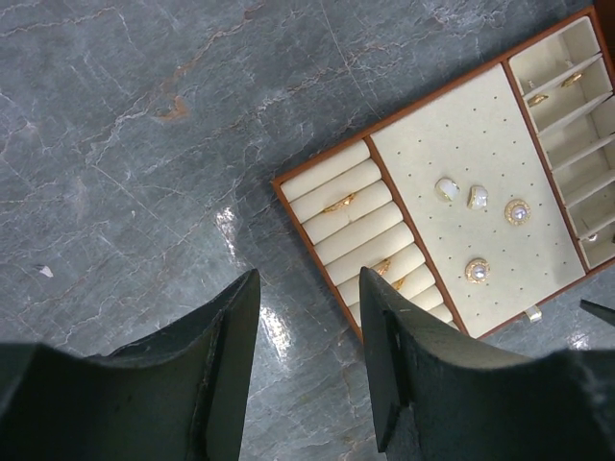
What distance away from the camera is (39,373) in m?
0.035

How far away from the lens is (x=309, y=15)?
0.221 meters

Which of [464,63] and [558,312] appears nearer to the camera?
[464,63]

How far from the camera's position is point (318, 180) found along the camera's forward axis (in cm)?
21.8

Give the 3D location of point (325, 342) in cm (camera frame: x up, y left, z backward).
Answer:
(-7.6, -0.8, -25.8)

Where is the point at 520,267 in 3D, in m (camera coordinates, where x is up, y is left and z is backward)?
(-0.023, -0.133, -0.239)

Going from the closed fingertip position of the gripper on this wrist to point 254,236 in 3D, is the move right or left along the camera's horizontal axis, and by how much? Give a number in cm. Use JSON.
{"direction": "left", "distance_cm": 3.6}

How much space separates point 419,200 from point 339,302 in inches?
3.05

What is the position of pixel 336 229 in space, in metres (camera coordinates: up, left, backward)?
(0.002, -0.014, -0.224)

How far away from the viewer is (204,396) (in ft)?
0.248

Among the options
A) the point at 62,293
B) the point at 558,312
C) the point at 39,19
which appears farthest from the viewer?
the point at 558,312

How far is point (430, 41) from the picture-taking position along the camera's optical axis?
0.231m

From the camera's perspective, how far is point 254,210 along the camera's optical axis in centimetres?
23.7

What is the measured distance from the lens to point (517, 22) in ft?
0.771

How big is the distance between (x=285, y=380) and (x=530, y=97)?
0.784ft

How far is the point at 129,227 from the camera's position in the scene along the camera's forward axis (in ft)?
0.755

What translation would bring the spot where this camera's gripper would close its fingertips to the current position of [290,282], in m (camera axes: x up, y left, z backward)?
(-0.015, 0.013, -0.099)

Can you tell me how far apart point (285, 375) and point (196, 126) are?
173 millimetres

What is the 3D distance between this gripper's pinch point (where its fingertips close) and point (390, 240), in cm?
9.3

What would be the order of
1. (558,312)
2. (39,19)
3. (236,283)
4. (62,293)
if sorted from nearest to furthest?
(236,283), (39,19), (62,293), (558,312)

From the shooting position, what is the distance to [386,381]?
0.096m

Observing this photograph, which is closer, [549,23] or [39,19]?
[39,19]

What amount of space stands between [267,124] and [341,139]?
4.7 cm

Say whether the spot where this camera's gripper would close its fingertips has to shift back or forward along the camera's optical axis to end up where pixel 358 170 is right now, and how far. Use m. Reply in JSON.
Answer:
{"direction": "forward", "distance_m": 0.071}

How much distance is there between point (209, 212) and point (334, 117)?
9.7 centimetres

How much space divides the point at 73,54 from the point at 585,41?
30.0 centimetres

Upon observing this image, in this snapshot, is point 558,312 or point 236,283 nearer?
point 236,283
